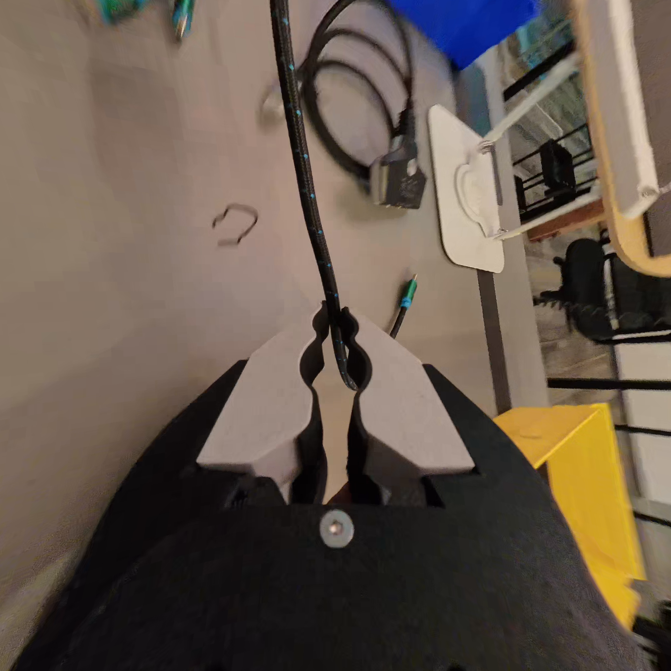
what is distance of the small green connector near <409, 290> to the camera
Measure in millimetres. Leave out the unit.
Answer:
307
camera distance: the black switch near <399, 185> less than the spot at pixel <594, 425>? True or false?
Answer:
true
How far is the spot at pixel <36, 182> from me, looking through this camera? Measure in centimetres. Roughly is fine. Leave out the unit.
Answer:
15
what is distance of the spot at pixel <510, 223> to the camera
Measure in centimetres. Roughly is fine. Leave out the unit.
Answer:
50
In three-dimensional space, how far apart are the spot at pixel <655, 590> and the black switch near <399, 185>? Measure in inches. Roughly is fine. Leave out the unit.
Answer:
223
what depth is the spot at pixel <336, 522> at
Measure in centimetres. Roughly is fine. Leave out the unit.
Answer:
5
